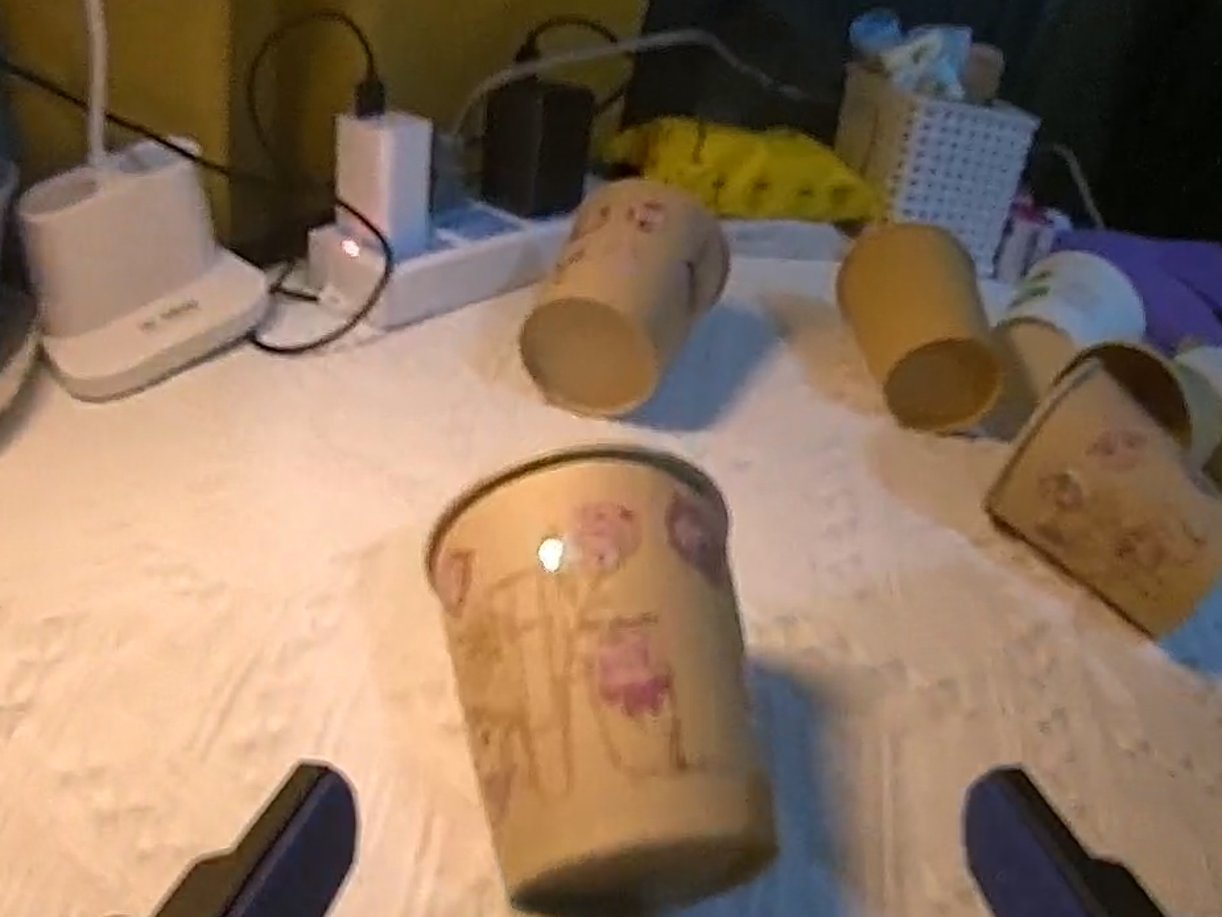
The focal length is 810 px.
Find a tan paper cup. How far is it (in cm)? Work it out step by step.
Pixel: (582, 583)
Edges: (463, 710), (744, 654)
Span in the image = √((744 − 463)² + (710 − 654)²) = 287 px
True span ≈ 5.5 cm
Distance = focal length × true span ÷ span in the image = 810 × 5.5 ÷ 287 = 15.5 cm
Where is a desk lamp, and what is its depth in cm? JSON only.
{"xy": [135, 280], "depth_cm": 28.1}
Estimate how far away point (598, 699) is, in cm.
13.7
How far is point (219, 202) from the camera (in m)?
0.313
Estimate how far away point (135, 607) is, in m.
0.197
